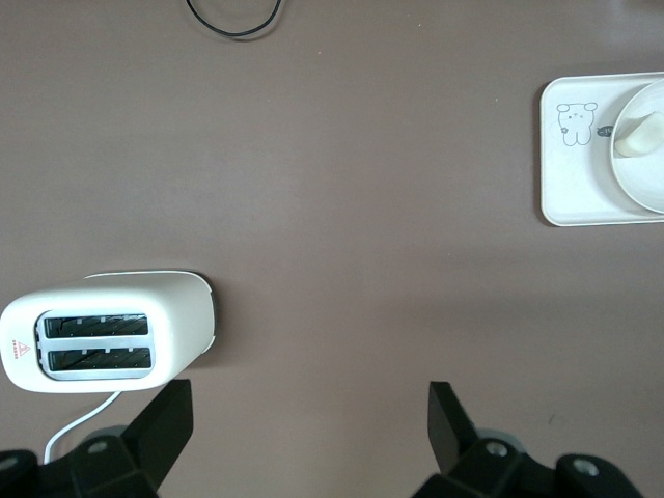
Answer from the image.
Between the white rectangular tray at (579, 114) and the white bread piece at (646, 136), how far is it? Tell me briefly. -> Estimated: 0.106 m.
